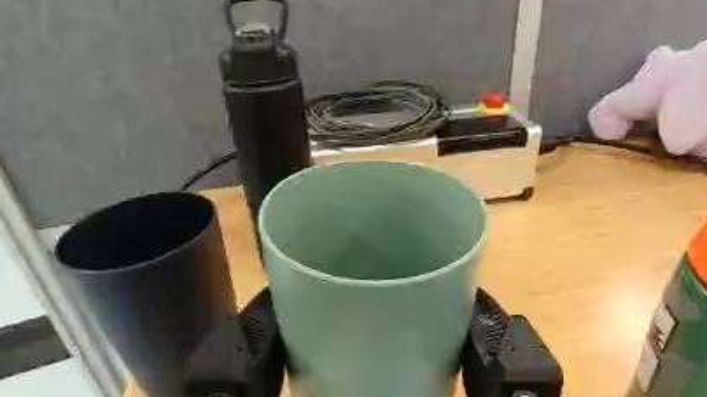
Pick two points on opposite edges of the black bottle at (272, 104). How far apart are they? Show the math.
Real span ≈ 7.1 cm
Endpoints: (226, 112), (303, 99)
Span in the image = sqrt((303 - 226)^2 + (112 - 99)^2) = 78 px
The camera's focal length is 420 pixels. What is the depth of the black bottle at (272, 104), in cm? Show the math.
Distance from the camera = focal length * real span / span in the image = 420 * 7.1 / 78 = 38.2 cm
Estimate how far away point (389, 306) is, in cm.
11.9
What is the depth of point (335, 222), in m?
0.183
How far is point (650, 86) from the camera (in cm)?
66.3
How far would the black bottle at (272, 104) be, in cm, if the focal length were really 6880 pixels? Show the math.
Distance from the camera = focal length * real span / span in the image = 6880 * 7.1 / 78 = 626.3 cm
